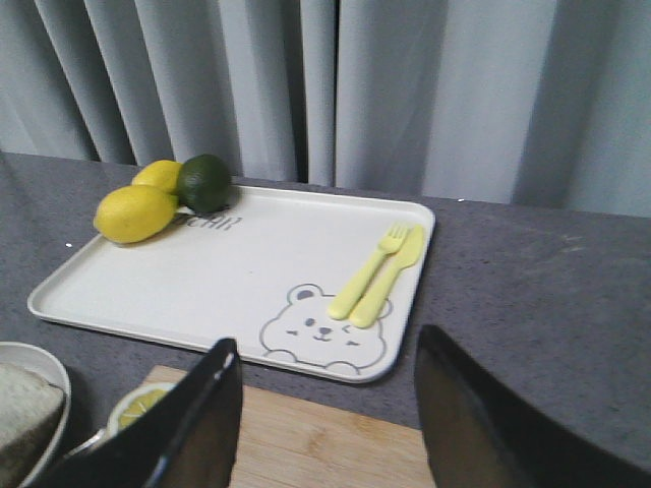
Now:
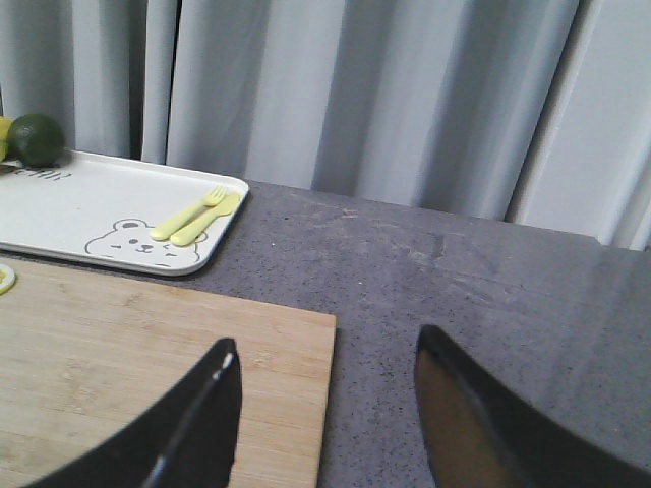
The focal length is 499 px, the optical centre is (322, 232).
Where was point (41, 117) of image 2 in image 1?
[206, 159]
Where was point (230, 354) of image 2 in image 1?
on the gripper
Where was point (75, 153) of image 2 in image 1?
[243, 188]
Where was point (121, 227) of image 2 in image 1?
[295, 298]
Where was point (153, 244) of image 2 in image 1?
[331, 326]
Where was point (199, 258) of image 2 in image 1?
[386, 349]
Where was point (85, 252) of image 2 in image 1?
[261, 345]
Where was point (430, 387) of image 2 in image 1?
on the gripper
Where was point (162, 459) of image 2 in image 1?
on the gripper
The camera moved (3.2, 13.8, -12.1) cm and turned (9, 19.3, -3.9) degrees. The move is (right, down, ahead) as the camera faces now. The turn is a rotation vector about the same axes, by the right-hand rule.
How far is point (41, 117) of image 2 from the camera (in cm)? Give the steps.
Match in image 1: (206, 159)
Lens distortion: small
With the camera's turn undone = (206, 159) rotated by (-9, -19.3, 3.9) degrees = (12, 219)
Disparity in y = 219 − 117 = 102 px
Pixels from centre = 219 − 232 = -13 px
Depth = (focal length × move down − pixels from centre × move ahead) ÷ disparity = (499 × 13.8 − (-13) × (-12.1)) ÷ 102 = (6886.2 − 157.3) ÷ 102 = 6728.9 ÷ 102 = 66.0 cm
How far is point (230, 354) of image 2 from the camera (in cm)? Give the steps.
Match in image 1: it moves with the camera, so can't triangulate
Depth by eye ≈ 10.2 cm
